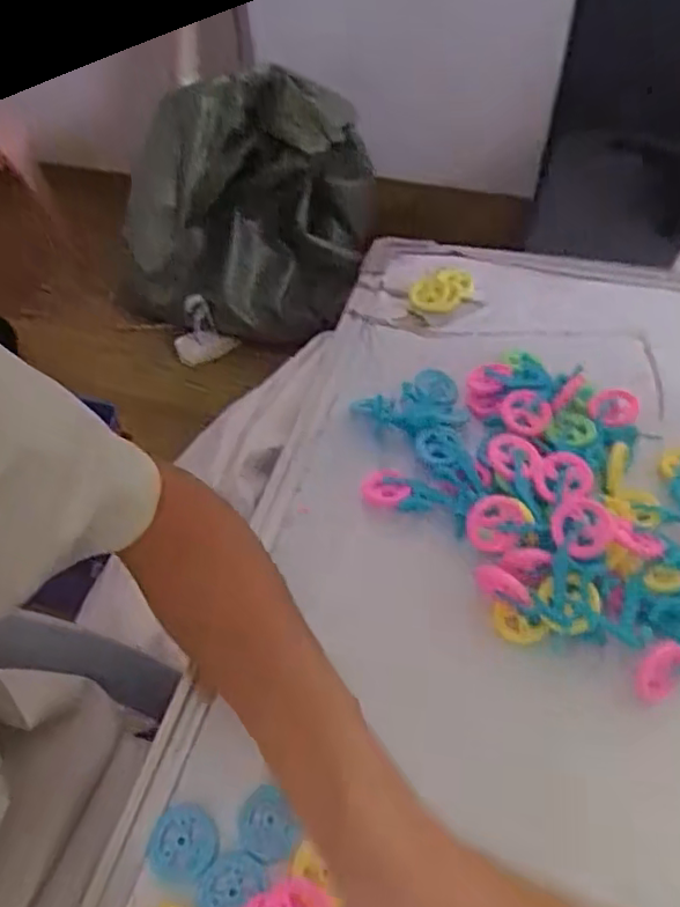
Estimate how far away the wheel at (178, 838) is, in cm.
30.8
